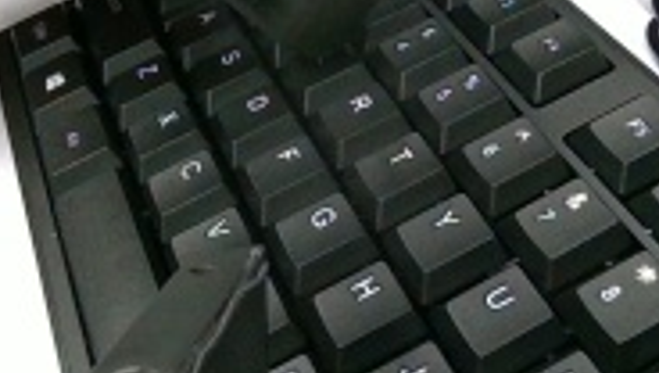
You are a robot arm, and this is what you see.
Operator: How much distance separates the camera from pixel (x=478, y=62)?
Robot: 168mm.
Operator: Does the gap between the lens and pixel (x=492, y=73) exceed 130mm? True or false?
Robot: True.
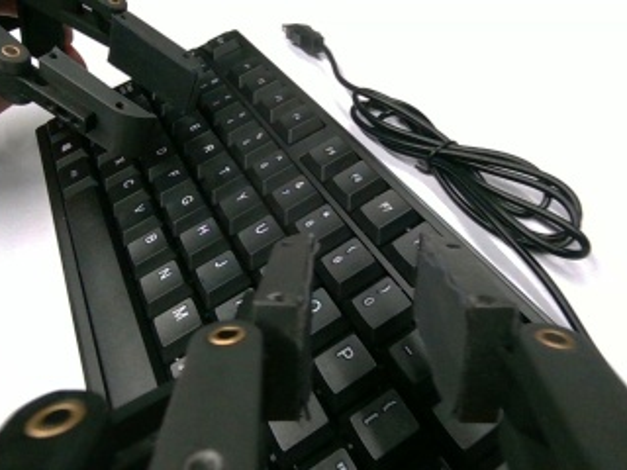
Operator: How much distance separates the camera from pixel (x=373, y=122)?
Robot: 196mm.
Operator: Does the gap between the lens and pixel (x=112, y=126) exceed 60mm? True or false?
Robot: True.
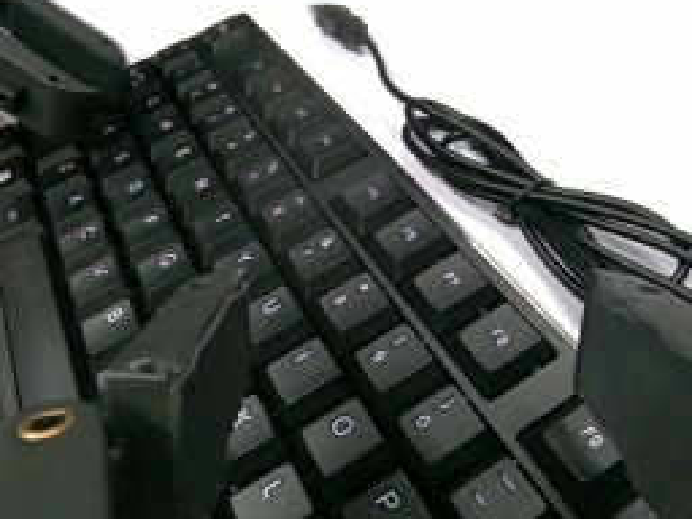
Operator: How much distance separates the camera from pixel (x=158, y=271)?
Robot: 166mm.
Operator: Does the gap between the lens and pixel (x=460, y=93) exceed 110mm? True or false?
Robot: True.
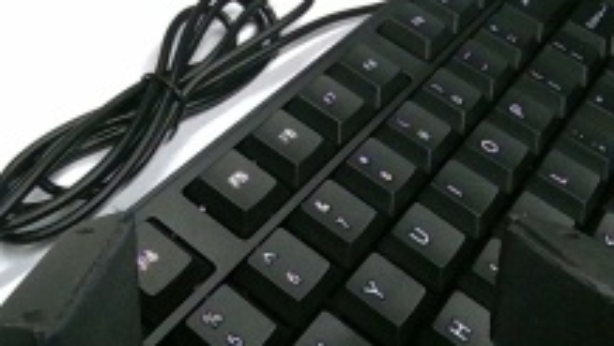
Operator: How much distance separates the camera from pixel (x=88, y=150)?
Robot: 163mm.
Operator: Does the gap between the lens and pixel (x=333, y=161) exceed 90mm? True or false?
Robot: True.
